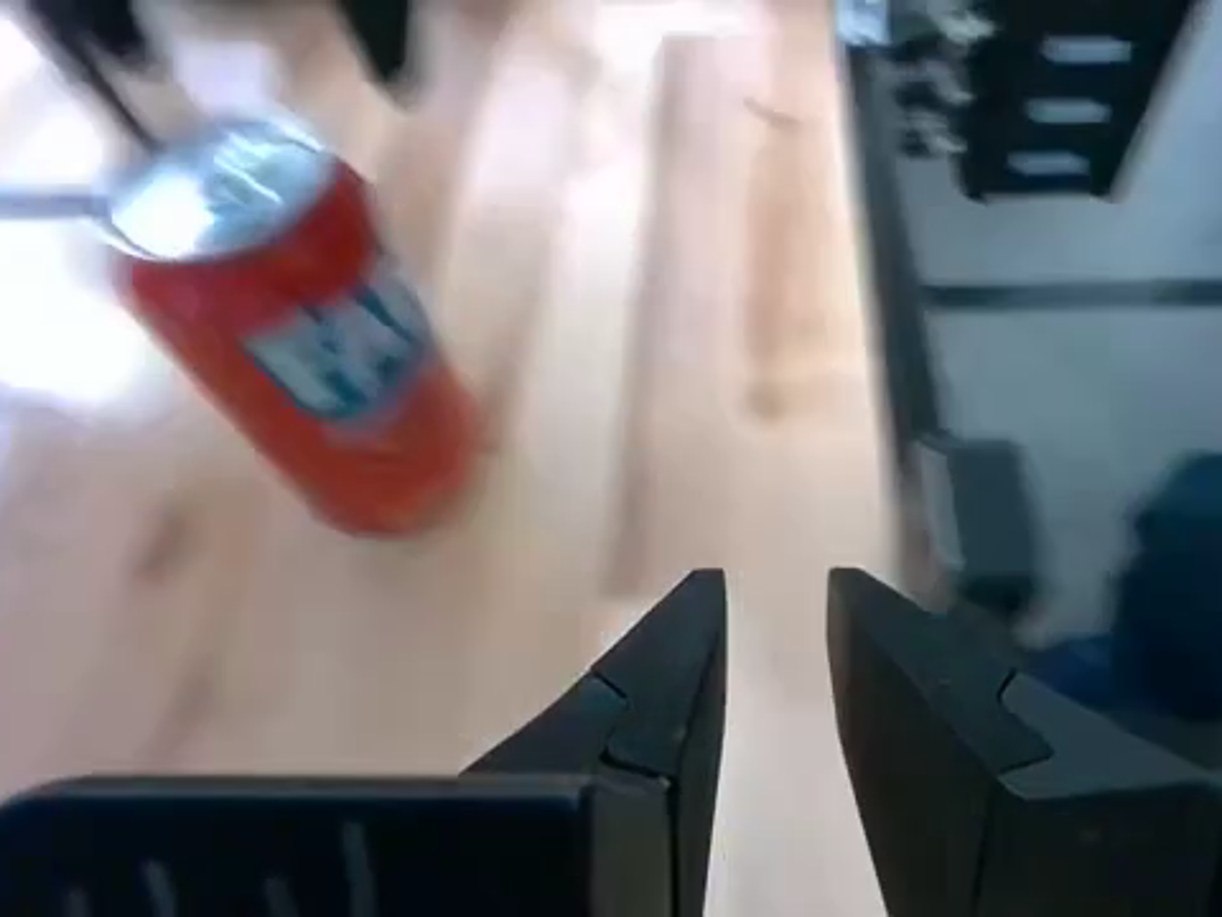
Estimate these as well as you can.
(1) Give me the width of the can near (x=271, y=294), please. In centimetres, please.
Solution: 5.9 centimetres or so.
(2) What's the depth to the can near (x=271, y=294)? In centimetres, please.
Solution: Approximately 19.4 centimetres.
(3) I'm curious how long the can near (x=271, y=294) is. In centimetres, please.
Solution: My estimate is 12.4 centimetres.
